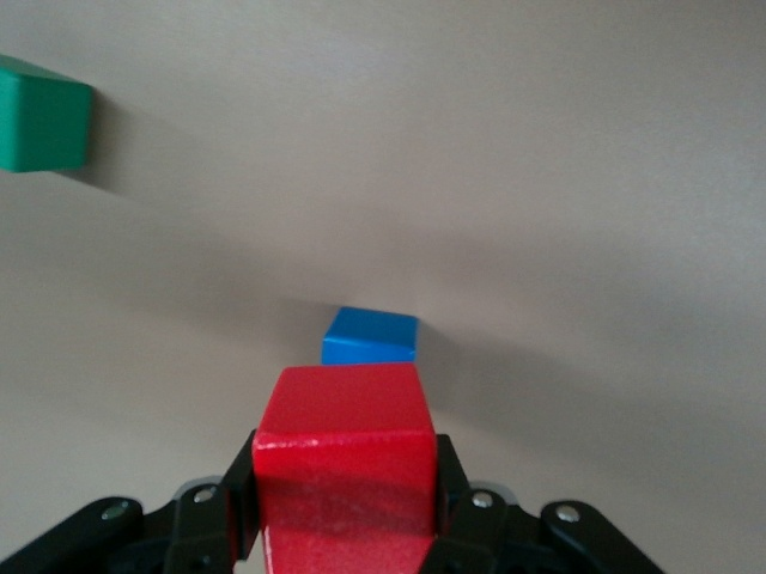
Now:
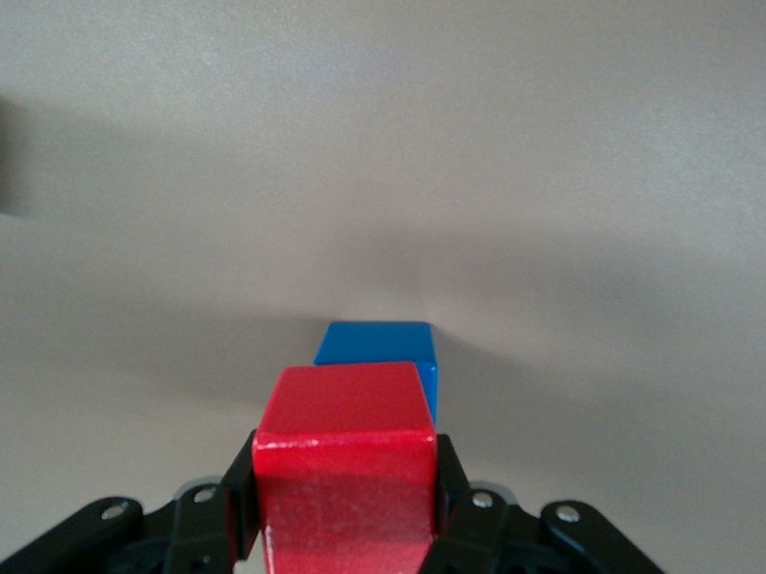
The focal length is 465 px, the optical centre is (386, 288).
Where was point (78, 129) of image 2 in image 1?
[170, 136]
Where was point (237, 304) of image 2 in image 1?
[272, 283]
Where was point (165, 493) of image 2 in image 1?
[197, 420]
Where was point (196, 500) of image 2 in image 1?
on the gripper
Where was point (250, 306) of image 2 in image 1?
[282, 286]
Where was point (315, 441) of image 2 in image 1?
moved
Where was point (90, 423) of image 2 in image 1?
[147, 358]
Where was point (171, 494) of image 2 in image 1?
[201, 422]
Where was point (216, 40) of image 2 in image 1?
[283, 83]
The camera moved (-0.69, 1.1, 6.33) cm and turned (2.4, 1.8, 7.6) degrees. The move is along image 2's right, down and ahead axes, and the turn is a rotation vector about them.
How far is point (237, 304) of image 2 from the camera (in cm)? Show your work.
In image 1: (272, 283)
Lens distortion: small
With the camera's turn undone = (272, 283) rotated by (-2.4, -1.8, -7.6) degrees = (258, 319)
Parallax in x = 258 - 237 = 21 px
Pixels from centre = 258 - 386 = -128 px
Depth = (focal length * move right - pixels from centre * move ahead) / parallax = (465 * (-0.69) - (-128) * 6.33) / 21 = (-320.85 - (-810.24)) / 21 = 489.39 / 21 = 23.3 cm
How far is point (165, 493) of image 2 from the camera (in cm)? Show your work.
In image 1: (197, 420)
Lens distortion: small
With the camera's turn undone = (197, 420) rotated by (-2.4, -1.8, -7.6) degrees = (198, 469)
Parallax in x = 198 - 165 = 33 px
Pixels from centre = 198 - 386 = -188 px
Depth = (focal length * move right - pixels from centre * move ahead) / parallax = (465 * (-0.69) - (-188) * 6.33) / 33 = (-320.85 - (-1190.04)) / 33 = 869.19 / 33 = 26.3 cm
